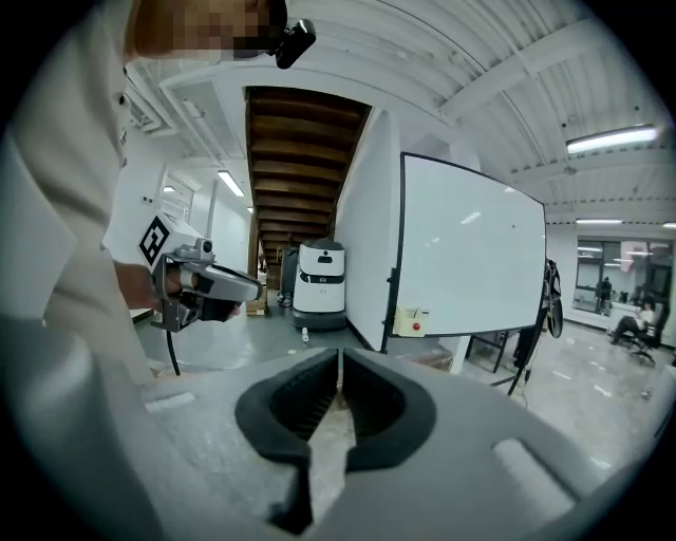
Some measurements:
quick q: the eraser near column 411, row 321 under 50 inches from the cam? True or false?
true

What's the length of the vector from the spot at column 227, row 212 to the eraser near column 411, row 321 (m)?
4.625 meters

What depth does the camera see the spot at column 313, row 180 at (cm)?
202.2 centimeters

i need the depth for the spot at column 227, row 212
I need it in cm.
350.5 centimeters

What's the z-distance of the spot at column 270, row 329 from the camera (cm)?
175.4 centimeters

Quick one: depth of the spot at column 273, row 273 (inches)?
137.4 inches

